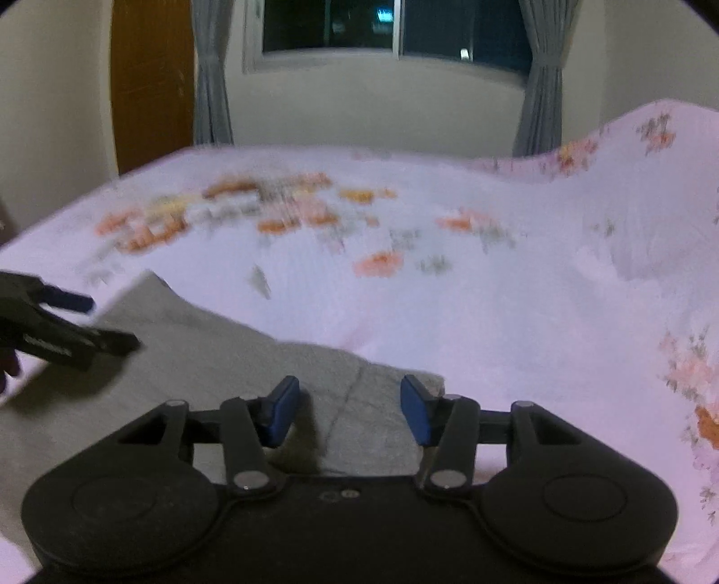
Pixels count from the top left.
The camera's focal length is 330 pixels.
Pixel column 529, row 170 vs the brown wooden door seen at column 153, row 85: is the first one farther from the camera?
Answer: No.
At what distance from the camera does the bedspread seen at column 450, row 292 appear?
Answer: About 34.4 cm.
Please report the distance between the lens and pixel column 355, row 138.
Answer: About 170.8 cm.
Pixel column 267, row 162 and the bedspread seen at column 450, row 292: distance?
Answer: About 75.6 cm.
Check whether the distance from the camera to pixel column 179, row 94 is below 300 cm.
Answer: Yes.
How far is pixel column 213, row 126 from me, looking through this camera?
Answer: About 163.3 cm.
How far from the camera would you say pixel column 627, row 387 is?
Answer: About 23.2 cm.
